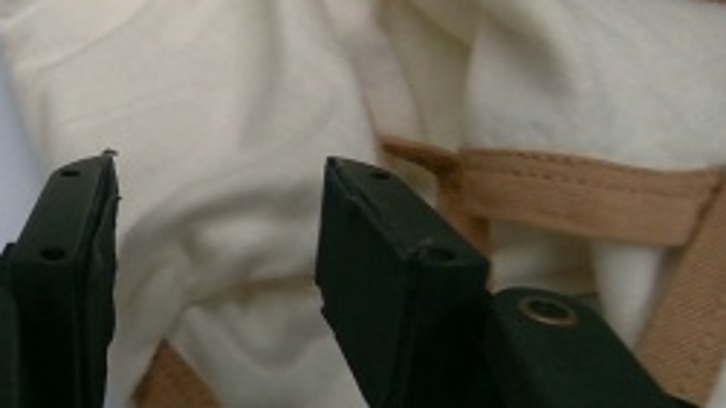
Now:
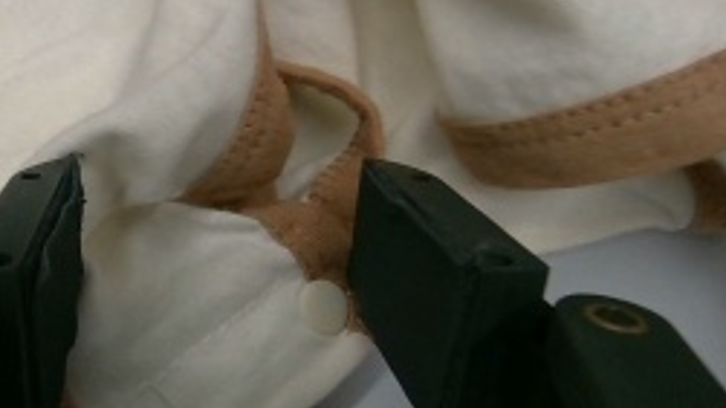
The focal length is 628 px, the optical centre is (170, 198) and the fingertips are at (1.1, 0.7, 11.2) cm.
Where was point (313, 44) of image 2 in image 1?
[380, 109]
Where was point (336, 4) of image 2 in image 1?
[396, 78]
